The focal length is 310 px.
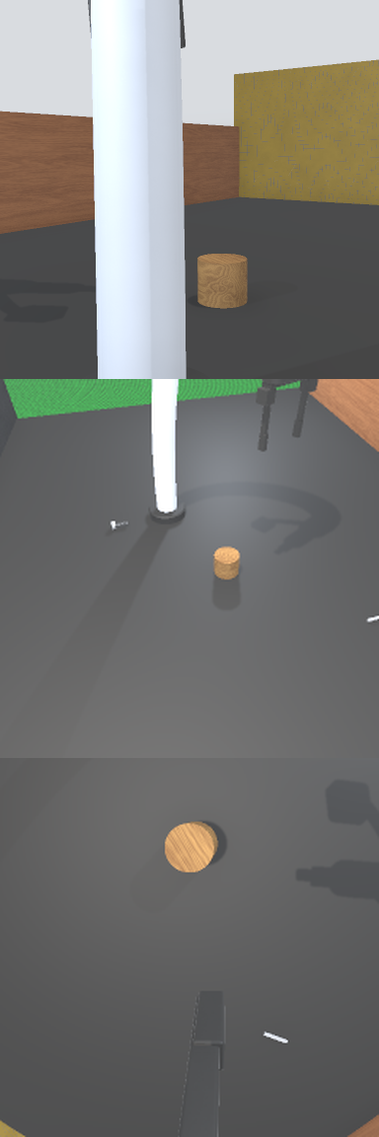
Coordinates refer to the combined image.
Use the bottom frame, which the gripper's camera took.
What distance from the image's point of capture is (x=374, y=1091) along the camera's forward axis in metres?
0.458

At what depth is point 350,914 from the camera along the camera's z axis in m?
0.337

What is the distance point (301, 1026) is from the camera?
415 millimetres

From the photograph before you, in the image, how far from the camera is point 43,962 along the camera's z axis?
0.443 m

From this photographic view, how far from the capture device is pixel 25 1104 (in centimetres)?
66.1

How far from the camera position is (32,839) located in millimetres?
362

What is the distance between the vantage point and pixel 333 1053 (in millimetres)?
430

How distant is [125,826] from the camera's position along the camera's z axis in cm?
33.8
